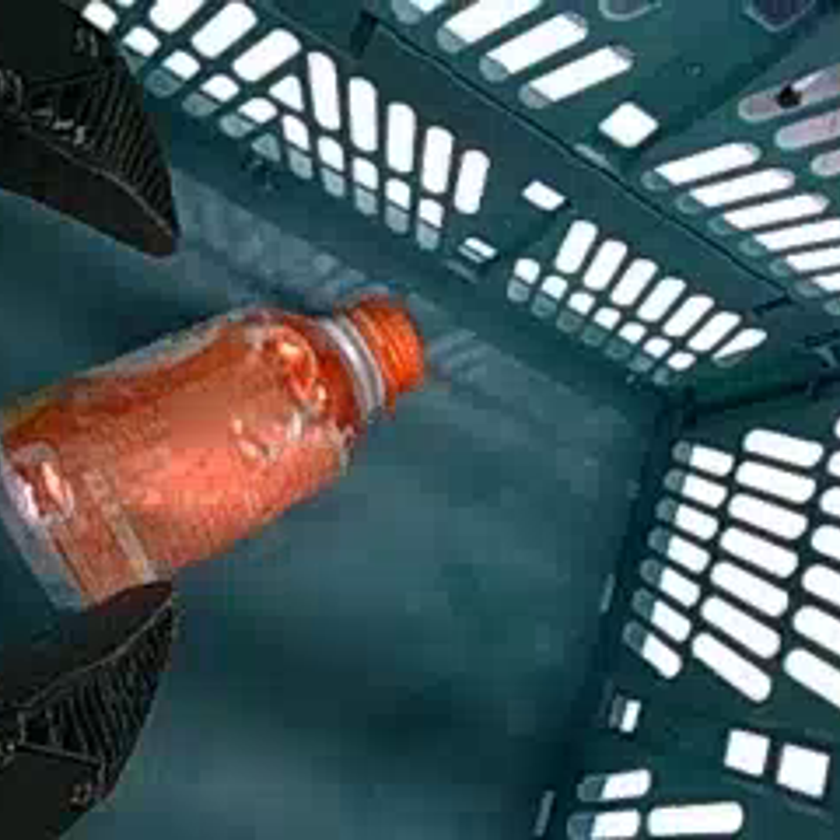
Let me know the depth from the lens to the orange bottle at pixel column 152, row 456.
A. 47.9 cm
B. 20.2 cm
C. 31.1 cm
B
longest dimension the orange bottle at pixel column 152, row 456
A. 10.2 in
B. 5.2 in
B
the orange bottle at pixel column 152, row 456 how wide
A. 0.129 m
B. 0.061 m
B
